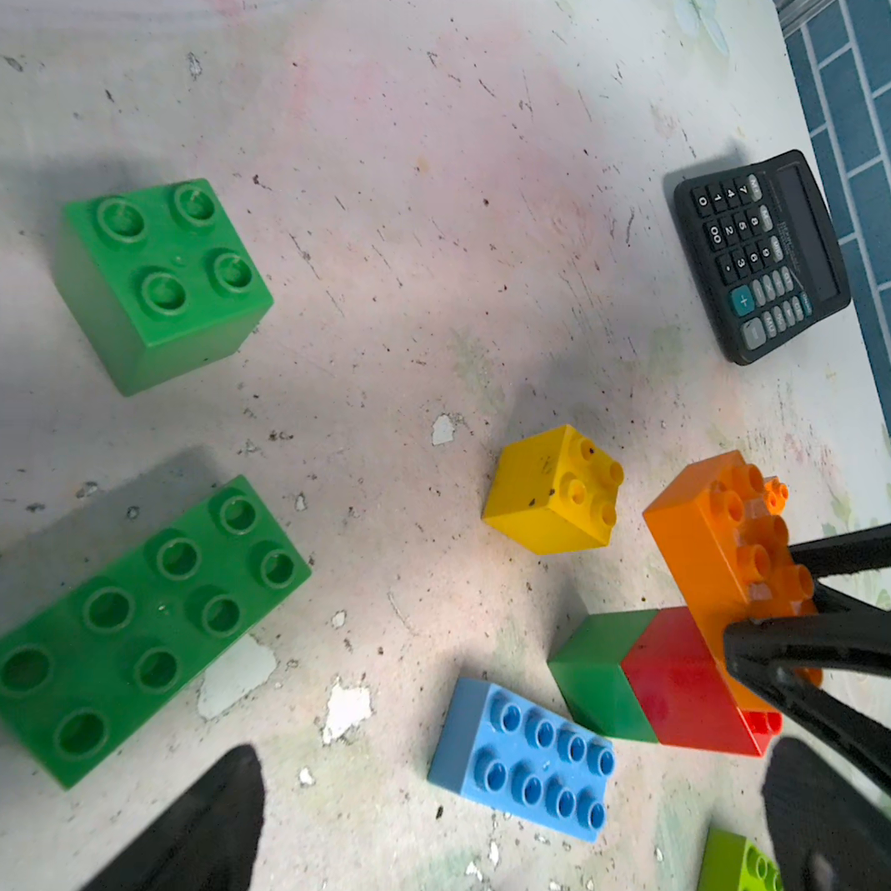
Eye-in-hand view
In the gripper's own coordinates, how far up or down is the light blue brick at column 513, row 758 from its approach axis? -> Moving 82 millimeters down aligns it.
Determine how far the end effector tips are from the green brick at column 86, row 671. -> About 92 millimeters straight-line.
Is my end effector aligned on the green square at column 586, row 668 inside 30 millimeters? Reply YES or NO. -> NO
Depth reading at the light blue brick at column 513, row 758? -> Roughly 181 millimeters.
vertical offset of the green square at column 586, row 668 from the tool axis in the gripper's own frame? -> Move 77 millimeters down.
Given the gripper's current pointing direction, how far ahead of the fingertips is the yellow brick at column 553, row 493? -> The yellow brick at column 553, row 493: 99 millimeters.
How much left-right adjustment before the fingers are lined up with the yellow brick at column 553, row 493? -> My estimate is 13 millimeters to the right.
